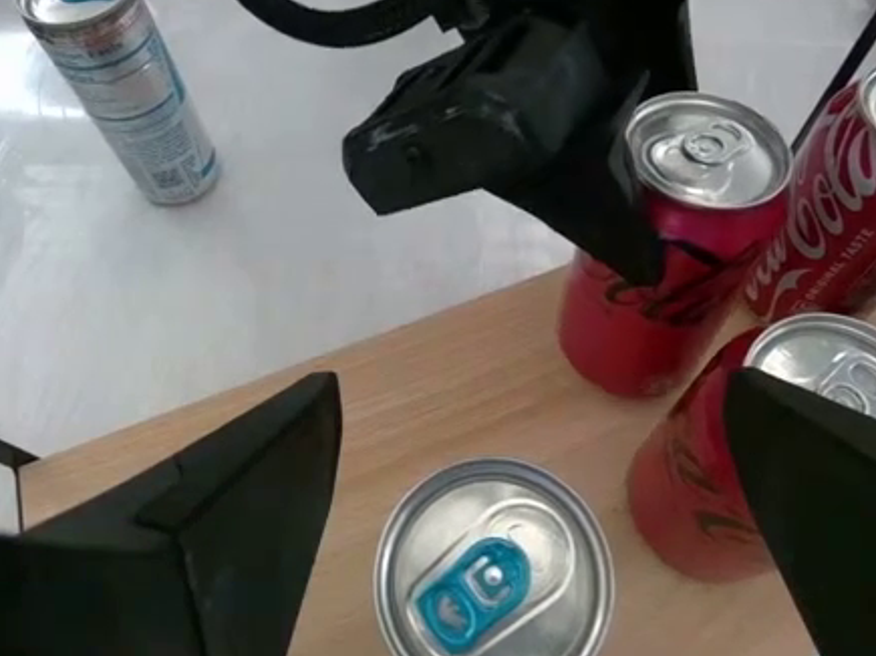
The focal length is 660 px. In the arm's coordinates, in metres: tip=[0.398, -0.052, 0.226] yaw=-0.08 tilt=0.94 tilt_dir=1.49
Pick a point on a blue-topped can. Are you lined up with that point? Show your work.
Blue-topped can: pixel (494, 564)
Spot straight below the gripper: (515, 492)
Error right in the picture: about -0.005 m
Error up in the picture: about -0.014 m
Picture right, in the arm's axes = (cos(yaw), sin(yaw)) = (cos(-0.08), sin(-0.08)) = (0.997, -0.080)
Picture up, in the arm's axes = (-sin(yaw), cos(yaw)) = (0.080, 0.997)
Move = error right * picture right + error up * picture up = -0.005 * (0.997, -0.080) + (-0.014) * (0.080, 0.997) = (-0.006, -0.014) m
Target = tip + move = (0.398, -0.052) + (-0.006, -0.014) = (0.392, -0.066) m
Distance to move = sqrt((-0.006)^2 + (-0.014)^2) = 0.015 m
Lined up (within 0.02 m)? 0.015 < 0.02, so yes
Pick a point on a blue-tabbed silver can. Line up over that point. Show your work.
Blue-tabbed silver can: pixel (81, 5)
Spot straight below the gripper: (515, 492)
Error right in the picture: about -0.189 m
Error up in the picture: about 0.233 m
Picture right, in the arm's axes = (cos(yaw), sin(yaw)) = (cos(-0.08), sin(-0.08)) = (0.997, -0.080)
Picture up, in the arm's axes = (-sin(yaw), cos(yaw)) = (0.080, 0.997)
Move = error right * picture right + error up * picture up = -0.189 * (0.997, -0.080) + 0.233 * (0.080, 0.997) = (-0.170, 0.247) m
Target = tip + move = (0.398, -0.052) + (-0.170, 0.247) = (0.228, 0.195) m
Distance to move = sqrt((-0.170)^2 + 0.247^2) = 0.300 m
Lined up to begin with (within 0.02 m)? 0.300 >= 0.02, so no
